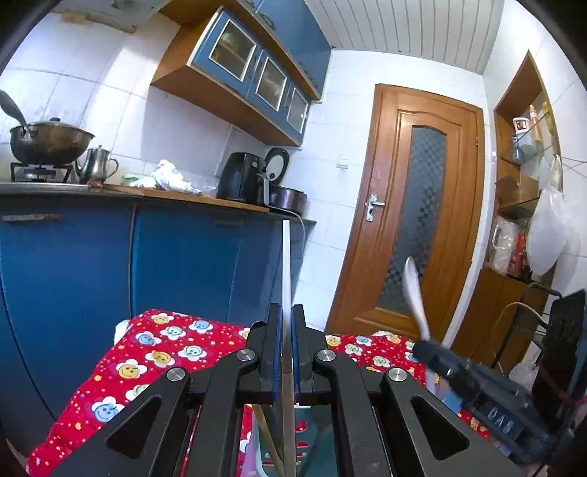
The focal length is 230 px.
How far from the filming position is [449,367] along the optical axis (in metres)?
0.11

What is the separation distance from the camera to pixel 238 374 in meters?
0.07

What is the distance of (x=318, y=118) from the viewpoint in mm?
1507

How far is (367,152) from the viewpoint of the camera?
1.38 metres

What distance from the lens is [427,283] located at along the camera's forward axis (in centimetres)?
127.7

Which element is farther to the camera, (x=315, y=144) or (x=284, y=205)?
(x=315, y=144)

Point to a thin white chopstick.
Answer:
(286,264)

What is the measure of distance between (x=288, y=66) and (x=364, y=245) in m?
1.27

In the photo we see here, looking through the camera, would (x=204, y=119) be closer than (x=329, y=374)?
No

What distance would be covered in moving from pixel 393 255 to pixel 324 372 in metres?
1.45

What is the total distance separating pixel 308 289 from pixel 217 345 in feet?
4.40

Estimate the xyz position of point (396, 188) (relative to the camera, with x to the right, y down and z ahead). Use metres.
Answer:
(0.701, -0.408, 1.318)

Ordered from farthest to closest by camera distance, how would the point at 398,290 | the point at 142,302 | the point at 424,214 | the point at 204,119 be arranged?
the point at 398,290 → the point at 424,214 → the point at 204,119 → the point at 142,302

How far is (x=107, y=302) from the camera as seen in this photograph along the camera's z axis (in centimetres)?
43.6

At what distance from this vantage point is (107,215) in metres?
0.40

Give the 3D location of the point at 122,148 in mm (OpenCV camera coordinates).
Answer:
(-738, -460, 728)

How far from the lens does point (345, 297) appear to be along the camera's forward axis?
1493 millimetres

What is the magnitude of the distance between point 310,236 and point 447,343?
125.6 cm
